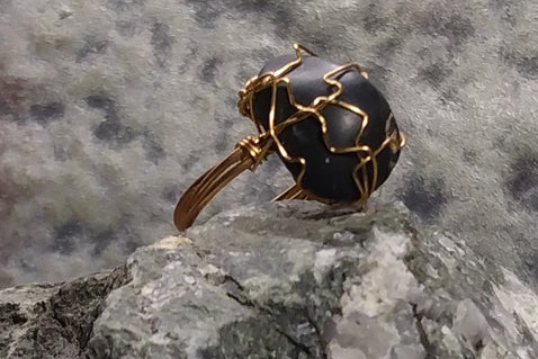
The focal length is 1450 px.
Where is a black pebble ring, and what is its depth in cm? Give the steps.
Position in the image: (308, 134)
Endpoints: (176, 206), (389, 109)
Apparent span = sqrt((389 - 176)^2 + (206 - 109)^2) = 234 px
Physical span ≈ 3.0 cm
Depth = focal length * physical span / apparent span = 1450 * 3.0 / 234 = 18.6 cm
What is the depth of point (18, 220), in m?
0.239
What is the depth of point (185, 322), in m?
0.166
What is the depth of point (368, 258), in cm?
17.6
